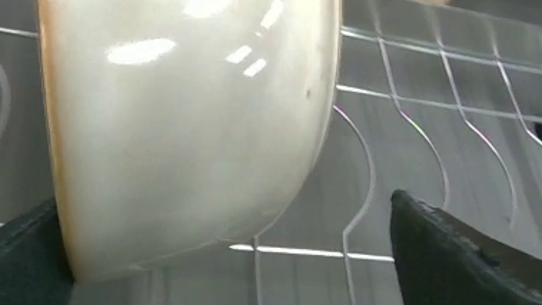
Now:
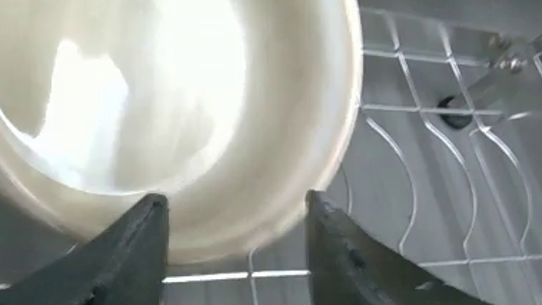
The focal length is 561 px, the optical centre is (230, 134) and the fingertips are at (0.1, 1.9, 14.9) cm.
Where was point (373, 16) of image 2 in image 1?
[472, 19]
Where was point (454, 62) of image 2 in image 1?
out of view
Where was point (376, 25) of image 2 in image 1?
[474, 29]
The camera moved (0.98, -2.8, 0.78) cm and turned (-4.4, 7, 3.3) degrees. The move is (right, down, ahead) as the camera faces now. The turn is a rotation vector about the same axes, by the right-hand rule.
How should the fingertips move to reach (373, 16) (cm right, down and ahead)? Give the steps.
Same point in image 1: (472, 19)
Lens distortion: small
Without the rotation = (472, 19) rotated by (4.4, -7, -3.3) degrees = (390, -32)
Disparity in y = -32 - 16 = -48 px
Pixels from centre = -32 - 134 = -166 px
Depth = (focal length × move down - pixels from centre × move ahead) / disparity = (561 × (-2.8) - (-166) × 0.78) / (-48) = (-1570.8 - (-129.48)) / (-48) = -1441.32 / (-48) = 30.0 cm
Right of the camera = (x - centre x) × depth / focal length = (373 - 230) × 30.0 / 561 = 7.6 cm
Down from the camera = (y - centre y) × depth / focal length = (16 - 134) × 30.0 / 561 = -6.3 cm
From the fingertips = (right, down, depth) - fingertips = (7.6, -6.3, 30.0) - (0.1, 1.9, 14.9) = (7.5, -8.2, 15.1) cm
Between the fingers? no
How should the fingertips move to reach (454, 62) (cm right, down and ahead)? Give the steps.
Same point in image 1: out of view, so can't triangulate
Estimated depth ≈ 33.4 cm
Right of the camera = (x - centre x) × depth / focal length = (454 - 230) × 33.4 / 561 = 13.3 cm
Down from the camera = (y - centre y) × depth / focal length = (62 - 134) × 33.4 / 561 = -4.3 cm
From the fingertips = (right, down, depth) - fingertips = (13.3, -4.3, 33.4) - (0.1, 1.9, 14.9) = (13.2, -6.2, 18.5) cm
Between the fingers? no
